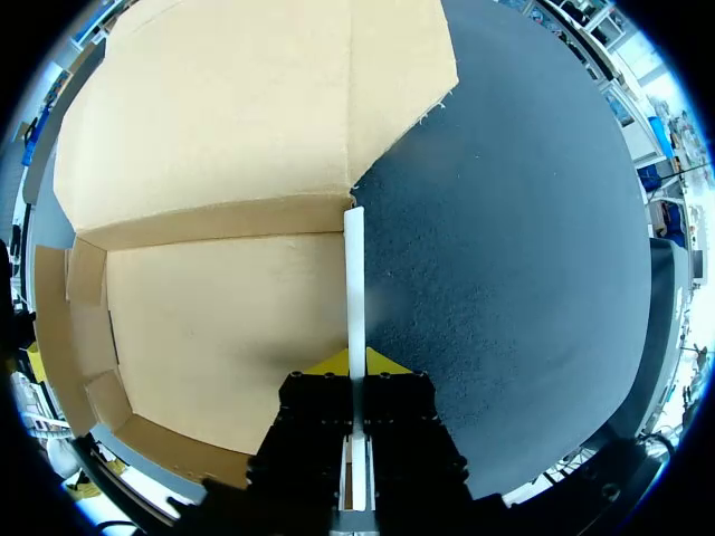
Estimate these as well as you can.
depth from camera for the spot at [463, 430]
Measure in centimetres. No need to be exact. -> Looks like 11 cm.
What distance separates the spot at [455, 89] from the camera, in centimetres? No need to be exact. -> About 12 cm.
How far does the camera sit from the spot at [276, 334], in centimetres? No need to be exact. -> Maybe 11 cm.
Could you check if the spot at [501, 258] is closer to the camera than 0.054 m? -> no
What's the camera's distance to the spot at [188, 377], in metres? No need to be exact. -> It's roughly 0.10 m from the lens.
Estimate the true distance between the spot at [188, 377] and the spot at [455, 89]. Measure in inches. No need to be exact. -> I get 10 in.
